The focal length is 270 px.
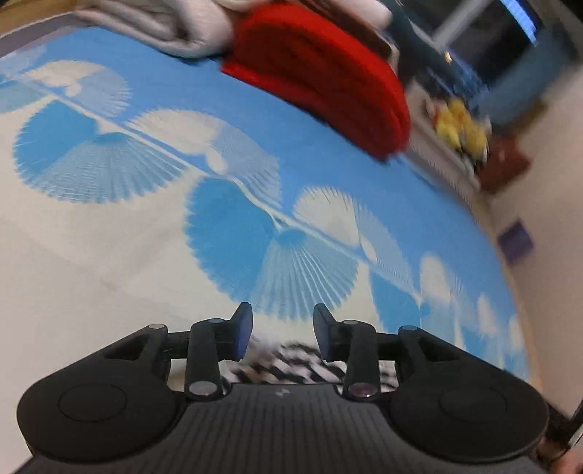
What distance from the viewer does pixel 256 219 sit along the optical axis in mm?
317

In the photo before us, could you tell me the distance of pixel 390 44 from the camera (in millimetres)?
552

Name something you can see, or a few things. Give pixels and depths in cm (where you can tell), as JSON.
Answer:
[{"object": "black-and-white striped garment", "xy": [295, 364]}, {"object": "folded red blanket", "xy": [328, 80], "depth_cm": 54.6}]

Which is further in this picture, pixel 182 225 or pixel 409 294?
pixel 409 294

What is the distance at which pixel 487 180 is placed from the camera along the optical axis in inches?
45.93

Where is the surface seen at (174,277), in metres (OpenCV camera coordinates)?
(-0.098, 0.029, 0.223)

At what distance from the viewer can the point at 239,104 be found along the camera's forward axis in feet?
1.51

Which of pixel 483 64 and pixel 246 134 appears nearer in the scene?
pixel 246 134

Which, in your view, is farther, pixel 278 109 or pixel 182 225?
pixel 278 109

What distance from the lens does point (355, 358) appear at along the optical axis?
75 millimetres

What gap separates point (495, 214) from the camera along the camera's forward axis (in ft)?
3.98

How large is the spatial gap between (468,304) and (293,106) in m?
0.65

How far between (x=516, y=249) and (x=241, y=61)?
5.000 ft

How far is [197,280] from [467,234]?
3.231 feet

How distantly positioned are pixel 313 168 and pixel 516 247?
4.406 ft

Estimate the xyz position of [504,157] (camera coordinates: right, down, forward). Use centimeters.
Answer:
(122.8, -49.1, 110.6)

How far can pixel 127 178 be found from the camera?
244 mm

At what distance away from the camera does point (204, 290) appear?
23.3 cm
